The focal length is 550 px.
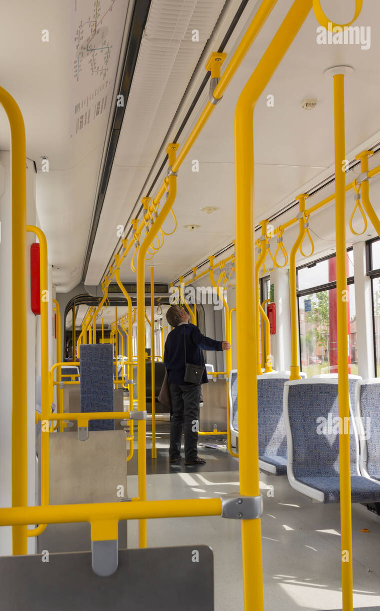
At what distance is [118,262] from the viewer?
195 inches

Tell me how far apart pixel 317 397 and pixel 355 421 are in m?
0.36

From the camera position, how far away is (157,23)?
210 centimetres

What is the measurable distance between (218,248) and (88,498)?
17.7 feet

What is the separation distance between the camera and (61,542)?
9.39 ft

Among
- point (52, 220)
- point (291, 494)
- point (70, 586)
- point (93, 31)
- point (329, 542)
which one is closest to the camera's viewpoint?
point (70, 586)

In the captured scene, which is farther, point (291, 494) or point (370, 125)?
point (291, 494)

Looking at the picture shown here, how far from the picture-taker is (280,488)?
4904 millimetres

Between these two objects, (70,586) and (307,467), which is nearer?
(70,586)

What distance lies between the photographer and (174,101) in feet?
9.35

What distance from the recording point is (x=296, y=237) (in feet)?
21.8

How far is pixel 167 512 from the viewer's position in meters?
0.99

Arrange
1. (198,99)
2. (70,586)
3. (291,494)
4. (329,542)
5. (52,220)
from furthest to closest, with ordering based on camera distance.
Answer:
1. (52,220)
2. (291,494)
3. (329,542)
4. (198,99)
5. (70,586)

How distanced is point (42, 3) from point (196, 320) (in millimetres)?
5818

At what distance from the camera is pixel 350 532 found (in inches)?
66.8

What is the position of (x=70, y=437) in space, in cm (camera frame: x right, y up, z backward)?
(-66, -74, -307)

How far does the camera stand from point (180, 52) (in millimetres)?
2351

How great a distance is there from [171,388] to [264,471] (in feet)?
5.77

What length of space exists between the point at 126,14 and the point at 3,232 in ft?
3.99

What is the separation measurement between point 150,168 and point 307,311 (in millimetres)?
4348

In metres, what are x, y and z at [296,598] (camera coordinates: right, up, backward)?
(0.52, -1.43, -2.66)

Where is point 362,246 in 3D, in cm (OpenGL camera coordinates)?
(179, 61, -574)

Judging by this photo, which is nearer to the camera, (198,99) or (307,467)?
(198,99)
